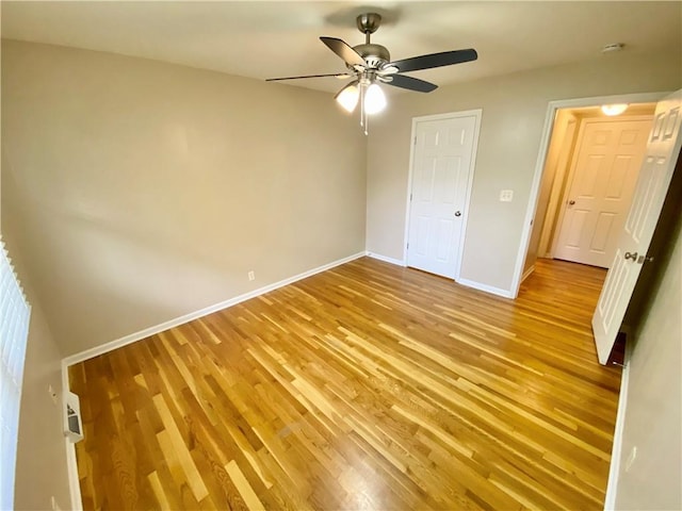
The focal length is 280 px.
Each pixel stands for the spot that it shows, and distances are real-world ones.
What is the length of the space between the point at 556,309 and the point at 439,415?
219 centimetres

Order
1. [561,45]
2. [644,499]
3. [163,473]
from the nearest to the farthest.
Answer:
[644,499]
[163,473]
[561,45]

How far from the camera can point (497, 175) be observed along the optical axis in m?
3.14

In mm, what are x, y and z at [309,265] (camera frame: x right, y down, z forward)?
(-448, 144, 3990)

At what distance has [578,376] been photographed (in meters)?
2.13

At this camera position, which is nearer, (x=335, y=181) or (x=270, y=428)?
(x=270, y=428)

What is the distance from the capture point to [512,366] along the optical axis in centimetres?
224

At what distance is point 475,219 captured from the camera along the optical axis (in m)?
3.42

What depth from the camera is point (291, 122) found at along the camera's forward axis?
3.27 m

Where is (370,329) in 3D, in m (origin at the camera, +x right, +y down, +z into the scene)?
(0.29, 0.73, 2.74)

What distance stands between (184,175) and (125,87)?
0.73 meters

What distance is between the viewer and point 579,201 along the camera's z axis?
171 inches

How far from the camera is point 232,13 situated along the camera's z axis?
158 cm

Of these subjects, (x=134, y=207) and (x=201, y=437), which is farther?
(x=134, y=207)

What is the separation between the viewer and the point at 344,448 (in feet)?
5.37

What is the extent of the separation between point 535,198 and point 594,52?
1.24 metres

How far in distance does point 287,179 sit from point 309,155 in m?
0.46

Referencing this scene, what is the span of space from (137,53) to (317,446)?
9.96 feet

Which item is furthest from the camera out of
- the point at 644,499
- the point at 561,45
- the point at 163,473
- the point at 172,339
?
the point at 172,339

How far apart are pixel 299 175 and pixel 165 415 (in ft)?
8.95

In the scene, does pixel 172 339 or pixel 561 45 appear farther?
pixel 172 339

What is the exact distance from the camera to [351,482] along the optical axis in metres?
1.46

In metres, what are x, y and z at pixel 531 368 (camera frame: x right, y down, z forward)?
(1.50, 0.90, 2.21)
